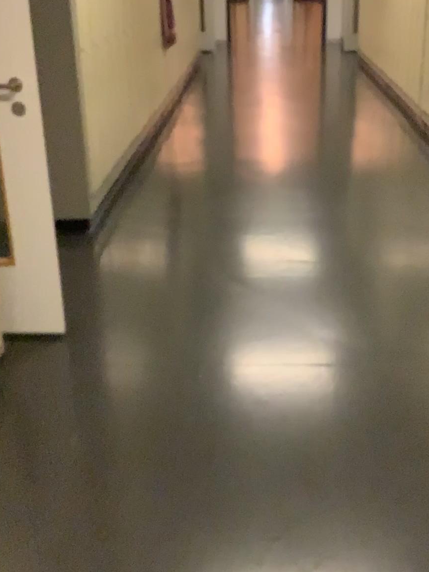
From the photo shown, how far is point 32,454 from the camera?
8.10 ft

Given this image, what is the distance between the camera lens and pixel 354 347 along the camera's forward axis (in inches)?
120

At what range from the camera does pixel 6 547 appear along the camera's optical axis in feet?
6.84

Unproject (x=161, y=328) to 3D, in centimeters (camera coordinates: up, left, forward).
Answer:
(-17, 21, 327)

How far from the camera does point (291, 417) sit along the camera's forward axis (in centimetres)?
262

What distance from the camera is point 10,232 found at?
299 cm

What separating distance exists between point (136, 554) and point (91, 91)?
9.81ft

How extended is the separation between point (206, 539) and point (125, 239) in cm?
241

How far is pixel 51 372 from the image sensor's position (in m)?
2.95

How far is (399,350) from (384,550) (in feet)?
3.65

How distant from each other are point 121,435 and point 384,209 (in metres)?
2.64

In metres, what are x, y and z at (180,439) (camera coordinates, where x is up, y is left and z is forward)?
(-0.48, 0.11, 2.52)

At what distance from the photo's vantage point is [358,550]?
2.02 metres

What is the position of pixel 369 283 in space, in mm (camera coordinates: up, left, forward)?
(9, -711, 3625)

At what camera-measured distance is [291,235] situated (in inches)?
168

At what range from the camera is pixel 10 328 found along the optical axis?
3.07m
